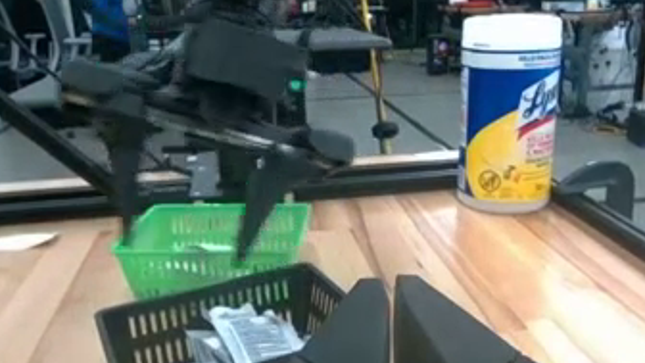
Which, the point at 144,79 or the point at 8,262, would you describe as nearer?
the point at 144,79

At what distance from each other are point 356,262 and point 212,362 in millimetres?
230

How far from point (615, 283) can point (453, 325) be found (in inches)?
20.06

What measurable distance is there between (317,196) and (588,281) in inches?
13.55

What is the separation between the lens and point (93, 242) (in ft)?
2.193

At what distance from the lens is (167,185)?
0.788 metres

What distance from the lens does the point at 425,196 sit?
765 millimetres

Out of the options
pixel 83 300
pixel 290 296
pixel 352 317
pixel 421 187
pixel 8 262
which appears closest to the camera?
pixel 352 317

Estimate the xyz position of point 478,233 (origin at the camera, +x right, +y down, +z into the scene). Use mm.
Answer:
(165, 55, 650)

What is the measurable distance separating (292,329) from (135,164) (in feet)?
0.501

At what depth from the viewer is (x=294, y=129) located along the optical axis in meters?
0.396

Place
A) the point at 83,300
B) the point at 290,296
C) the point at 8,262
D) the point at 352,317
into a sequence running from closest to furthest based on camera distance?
the point at 352,317, the point at 290,296, the point at 83,300, the point at 8,262

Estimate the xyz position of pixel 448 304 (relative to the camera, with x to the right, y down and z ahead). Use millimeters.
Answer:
(18, 18, 89)

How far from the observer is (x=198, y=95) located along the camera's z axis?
0.368 meters

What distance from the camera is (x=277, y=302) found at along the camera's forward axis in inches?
18.10

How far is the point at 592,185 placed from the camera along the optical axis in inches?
27.95

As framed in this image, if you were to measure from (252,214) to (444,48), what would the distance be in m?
4.404

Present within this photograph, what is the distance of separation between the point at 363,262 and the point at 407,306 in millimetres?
509

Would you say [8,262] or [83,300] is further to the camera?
[8,262]

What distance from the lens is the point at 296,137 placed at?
39.3 cm

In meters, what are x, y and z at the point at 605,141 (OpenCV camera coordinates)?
(1.622, -0.229, 3.506)

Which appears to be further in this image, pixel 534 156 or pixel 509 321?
pixel 534 156

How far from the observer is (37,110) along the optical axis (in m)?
0.946
